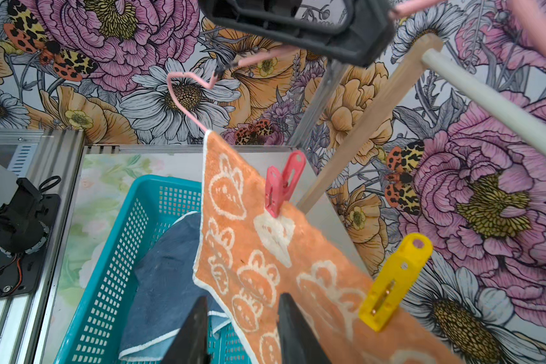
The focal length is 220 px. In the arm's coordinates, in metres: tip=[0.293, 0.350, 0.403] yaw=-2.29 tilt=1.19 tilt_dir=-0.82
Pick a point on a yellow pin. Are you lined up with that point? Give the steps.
Yellow pin: at (391, 282)
Where the gripper would land if lowered straight down: (189, 359)
Offset right in the image ≈ 0.071 m
Offset up in the image ≈ 0.010 m
Image right, in the arm's axes = (cos(yaw), sin(yaw)) = (cos(-2.29), sin(-2.29)) = (-0.659, -0.752)
Image up, in the arm's axes = (-sin(yaw), cos(yaw)) = (0.752, -0.659)
Move = offset right × image right + offset up × image up = 0.071 × (-0.659, -0.752) + 0.010 × (0.752, -0.659) = (-0.039, -0.060) m
Goal = tip + move = (0.293, 0.350) + (-0.039, -0.060) = (0.254, 0.290) m
Distance to move = √((-0.039)² + (-0.060)²) = 0.072 m
Lined up (within 0.02 m)? 0.072 ≥ 0.02, so no
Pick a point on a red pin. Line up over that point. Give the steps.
Red pin: at (283, 184)
Where the gripper would land if lowered straight down: (189, 359)
Offset right in the image ≈ 0.029 m
Offset up in the image ≈ 0.073 m
Image right, in the arm's axes = (cos(yaw), sin(yaw)) = (cos(-2.29), sin(-2.29)) = (-0.659, -0.752)
Image up, in the arm's axes = (-sin(yaw), cos(yaw)) = (0.752, -0.659)
Move = offset right × image right + offset up × image up = 0.029 × (-0.659, -0.752) + 0.073 × (0.752, -0.659) = (0.036, -0.070) m
Goal = tip + move = (0.293, 0.350) + (0.036, -0.070) = (0.329, 0.280) m
Distance to move = √(0.036² + (-0.070)²) = 0.079 m
Lined up already (within 0.02 m)? 0.079 ≥ 0.02, so no
